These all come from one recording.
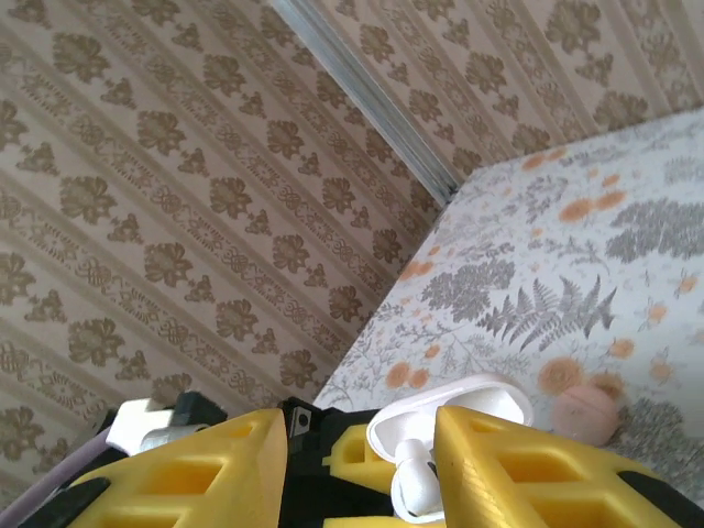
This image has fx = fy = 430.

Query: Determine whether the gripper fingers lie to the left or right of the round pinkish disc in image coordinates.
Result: left
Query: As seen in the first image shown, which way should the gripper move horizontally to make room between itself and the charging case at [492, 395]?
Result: left
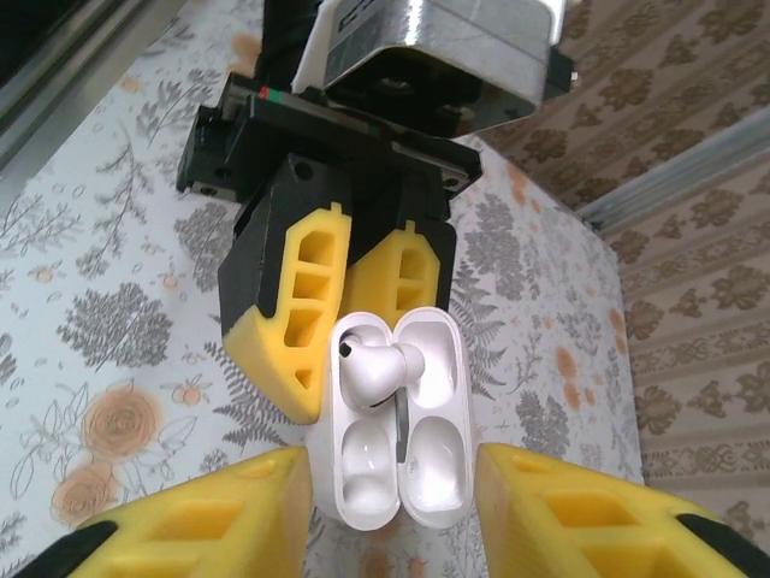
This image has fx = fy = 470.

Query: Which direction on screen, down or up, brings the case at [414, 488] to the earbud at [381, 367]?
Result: up
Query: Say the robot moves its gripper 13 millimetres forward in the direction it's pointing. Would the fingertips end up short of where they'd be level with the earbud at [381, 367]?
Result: yes
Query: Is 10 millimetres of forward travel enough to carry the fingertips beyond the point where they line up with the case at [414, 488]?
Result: no
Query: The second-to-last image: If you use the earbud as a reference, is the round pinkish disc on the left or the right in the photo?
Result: right
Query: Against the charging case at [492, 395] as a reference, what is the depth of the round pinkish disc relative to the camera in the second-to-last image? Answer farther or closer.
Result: farther
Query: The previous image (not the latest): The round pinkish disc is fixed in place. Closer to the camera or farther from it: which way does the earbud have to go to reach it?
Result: farther
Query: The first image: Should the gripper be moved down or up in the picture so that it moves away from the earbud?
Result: up
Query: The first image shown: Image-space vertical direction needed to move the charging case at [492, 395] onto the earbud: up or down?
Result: down
